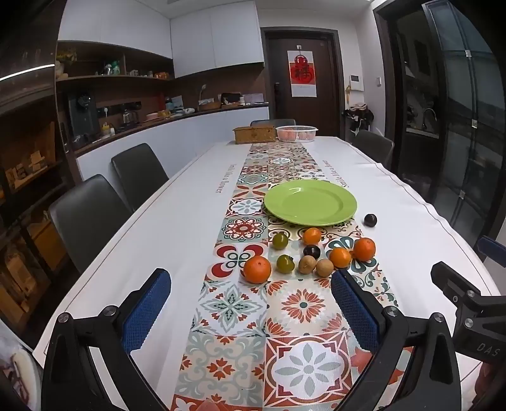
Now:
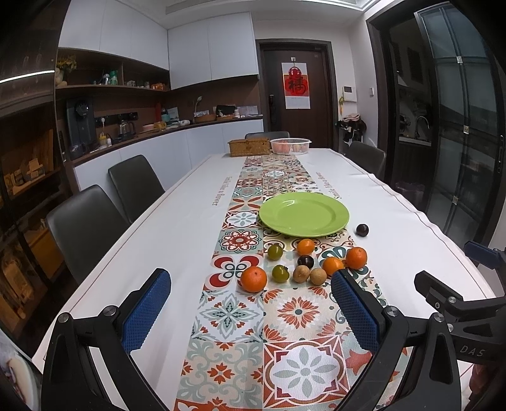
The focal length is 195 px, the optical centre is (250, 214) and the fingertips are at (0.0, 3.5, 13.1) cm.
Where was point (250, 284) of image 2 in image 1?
[253, 275]
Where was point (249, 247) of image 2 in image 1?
[254, 235]
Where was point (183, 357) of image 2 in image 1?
[182, 351]
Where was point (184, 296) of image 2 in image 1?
[185, 288]
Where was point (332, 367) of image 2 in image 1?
[337, 365]
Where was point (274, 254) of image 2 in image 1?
[279, 243]
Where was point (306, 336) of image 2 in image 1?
[310, 331]
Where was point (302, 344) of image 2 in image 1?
[306, 339]
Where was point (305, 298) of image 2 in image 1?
[311, 290]
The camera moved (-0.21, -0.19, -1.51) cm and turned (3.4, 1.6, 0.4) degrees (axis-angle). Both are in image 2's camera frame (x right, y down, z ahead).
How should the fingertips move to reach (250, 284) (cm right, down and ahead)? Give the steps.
In image 1: (253, 275)
Lens distortion: small
Corrected for the turn = (253, 275) rotated by (-3.4, -1.6, -0.4) degrees = (248, 288)
Disparity in y = 288 - 284 = 4 px, too small to triangulate
Depth ≈ 27.3 cm
Right of the camera ≈ 0.0 cm
Down from the camera ≈ 10.3 cm
Offset = (right, down, depth) - fingertips = (0.0, 10.3, 27.3) - (0.0, 3.5, 13.1) = (0.0, 6.8, 14.2) cm
If I closed now, would that point be between the fingertips? no
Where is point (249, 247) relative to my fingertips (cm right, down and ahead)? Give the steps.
In image 1: (254, 235)
Lens distortion: small
Corrected for the turn = (254, 235) rotated by (-3.4, -1.6, -0.4) degrees = (249, 247)
Disparity in x = 249 - 249 = 0 px, too small to triangulate
Depth ≈ 38.9 cm
Right of the camera = (x - centre x) · depth / focal length = (249 - 250) · 38.9 / 195 = -0.2 cm
Down from the camera = (y - centre y) · depth / focal length = (247 - 214) · 38.9 / 195 = 6.6 cm
Offset = (right, down, depth) - fingertips = (-0.2, 6.6, 38.9) - (0.0, 3.5, 13.1) = (-0.2, 3.1, 25.8) cm
If I closed now, would that point be between the fingertips? no
